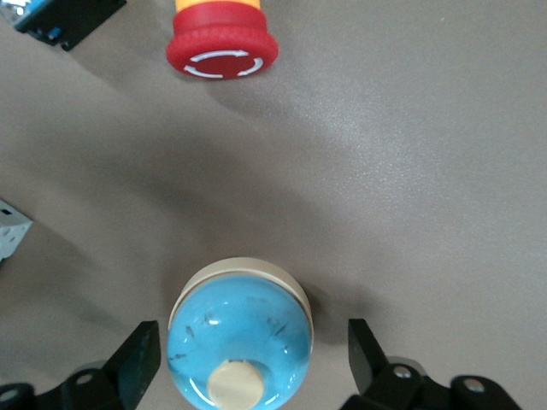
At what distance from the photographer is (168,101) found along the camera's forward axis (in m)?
0.135

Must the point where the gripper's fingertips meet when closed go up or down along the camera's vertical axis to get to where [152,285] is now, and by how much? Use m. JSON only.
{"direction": "up", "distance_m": 0.024}

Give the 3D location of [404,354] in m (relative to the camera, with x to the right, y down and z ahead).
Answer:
(0.062, 0.071, 0.157)

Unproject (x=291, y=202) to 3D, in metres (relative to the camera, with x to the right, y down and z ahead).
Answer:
(0.007, -0.002, 0.143)

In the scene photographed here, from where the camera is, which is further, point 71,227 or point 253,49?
point 71,227

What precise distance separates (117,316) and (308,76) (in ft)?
0.448

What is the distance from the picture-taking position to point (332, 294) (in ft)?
0.497

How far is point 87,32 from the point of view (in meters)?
0.127

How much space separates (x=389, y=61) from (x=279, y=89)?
4.6cm

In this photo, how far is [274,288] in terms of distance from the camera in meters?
0.130

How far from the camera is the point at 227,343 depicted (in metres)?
0.117

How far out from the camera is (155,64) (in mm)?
132

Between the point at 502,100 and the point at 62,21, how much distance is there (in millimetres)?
171

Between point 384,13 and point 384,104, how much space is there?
35mm

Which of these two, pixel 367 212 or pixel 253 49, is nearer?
pixel 253 49

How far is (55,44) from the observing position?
0.123 metres

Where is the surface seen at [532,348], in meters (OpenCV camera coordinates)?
(0.123, 0.068, 0.157)

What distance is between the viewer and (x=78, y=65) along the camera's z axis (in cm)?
13.2

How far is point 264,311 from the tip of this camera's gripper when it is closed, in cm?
4.8

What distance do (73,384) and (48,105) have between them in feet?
0.350

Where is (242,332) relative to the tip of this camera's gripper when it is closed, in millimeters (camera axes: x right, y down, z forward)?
(-1, -15, -46)

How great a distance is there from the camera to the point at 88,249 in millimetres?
146

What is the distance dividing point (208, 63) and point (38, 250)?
113 mm

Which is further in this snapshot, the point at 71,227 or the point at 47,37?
the point at 71,227

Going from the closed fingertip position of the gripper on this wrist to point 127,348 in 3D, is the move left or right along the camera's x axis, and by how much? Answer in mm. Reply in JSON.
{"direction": "left", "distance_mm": 45}
